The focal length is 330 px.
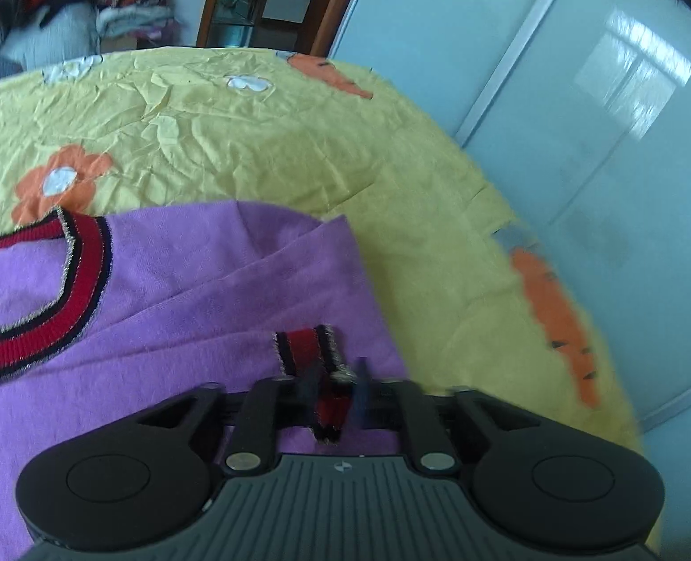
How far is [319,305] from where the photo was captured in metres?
0.184

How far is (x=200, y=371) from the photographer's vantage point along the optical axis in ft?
0.470

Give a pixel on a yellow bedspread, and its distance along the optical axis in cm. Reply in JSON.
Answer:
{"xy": [266, 138], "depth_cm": 28.7}

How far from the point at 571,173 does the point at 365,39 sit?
858mm

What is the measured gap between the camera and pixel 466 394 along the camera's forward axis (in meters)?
0.089

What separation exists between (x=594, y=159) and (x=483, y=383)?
53.0 centimetres

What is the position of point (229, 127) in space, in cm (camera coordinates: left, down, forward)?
(11.1, -14.7, 27.9)

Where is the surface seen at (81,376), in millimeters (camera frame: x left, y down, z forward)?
(127, 45, 116)

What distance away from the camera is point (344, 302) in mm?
187

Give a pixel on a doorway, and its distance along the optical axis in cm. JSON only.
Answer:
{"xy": [266, 17], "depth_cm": 280.9}

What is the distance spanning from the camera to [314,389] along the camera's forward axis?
104 mm

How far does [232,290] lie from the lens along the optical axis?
0.572 feet

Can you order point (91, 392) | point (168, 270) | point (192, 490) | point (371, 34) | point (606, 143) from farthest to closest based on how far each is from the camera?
1. point (371, 34)
2. point (606, 143)
3. point (168, 270)
4. point (91, 392)
5. point (192, 490)

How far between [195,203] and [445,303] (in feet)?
0.624

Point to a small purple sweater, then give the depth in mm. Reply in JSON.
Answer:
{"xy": [177, 274], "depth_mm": 169}

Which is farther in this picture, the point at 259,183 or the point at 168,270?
the point at 259,183

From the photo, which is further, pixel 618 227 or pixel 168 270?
pixel 618 227

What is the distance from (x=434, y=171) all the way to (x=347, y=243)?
207 mm

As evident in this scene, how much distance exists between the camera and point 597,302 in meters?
0.497

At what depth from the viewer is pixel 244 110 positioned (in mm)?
306
